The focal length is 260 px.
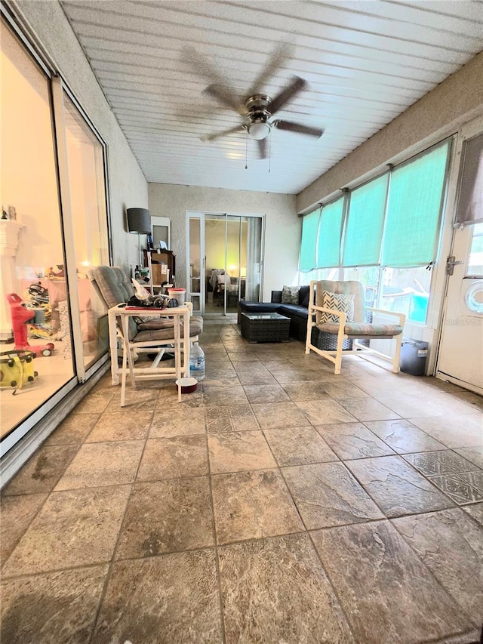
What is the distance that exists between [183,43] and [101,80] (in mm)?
982

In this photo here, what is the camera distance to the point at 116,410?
182cm

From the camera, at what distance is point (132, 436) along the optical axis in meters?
1.53

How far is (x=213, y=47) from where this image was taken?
2.09m

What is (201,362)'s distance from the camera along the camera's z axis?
2477 mm

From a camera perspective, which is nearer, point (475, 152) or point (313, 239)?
point (475, 152)

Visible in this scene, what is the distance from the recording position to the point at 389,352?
318 centimetres

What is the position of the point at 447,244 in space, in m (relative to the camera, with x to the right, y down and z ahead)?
(2.00, -0.75, 2.50)

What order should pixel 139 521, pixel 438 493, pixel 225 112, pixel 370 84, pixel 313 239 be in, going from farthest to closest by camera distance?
pixel 313 239 > pixel 225 112 > pixel 370 84 > pixel 438 493 > pixel 139 521

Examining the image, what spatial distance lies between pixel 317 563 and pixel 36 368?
252 centimetres

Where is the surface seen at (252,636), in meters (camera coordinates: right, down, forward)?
(0.03, 0.84, 0.69)

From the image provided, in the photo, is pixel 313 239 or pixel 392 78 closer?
pixel 392 78

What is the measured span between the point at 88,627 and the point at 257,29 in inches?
130

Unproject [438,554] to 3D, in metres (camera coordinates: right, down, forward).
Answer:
(0.69, 0.82, 0.91)

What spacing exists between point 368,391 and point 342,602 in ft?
5.61

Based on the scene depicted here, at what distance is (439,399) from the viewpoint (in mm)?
2125

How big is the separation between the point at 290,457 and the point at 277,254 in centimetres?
513

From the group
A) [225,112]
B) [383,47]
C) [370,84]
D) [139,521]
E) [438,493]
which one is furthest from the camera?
[225,112]

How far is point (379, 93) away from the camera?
2.58 meters

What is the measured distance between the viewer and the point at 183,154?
4.01 meters

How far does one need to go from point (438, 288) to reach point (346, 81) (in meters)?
2.18

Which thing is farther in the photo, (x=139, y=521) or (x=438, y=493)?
(x=438, y=493)

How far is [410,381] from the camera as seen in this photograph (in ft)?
8.21
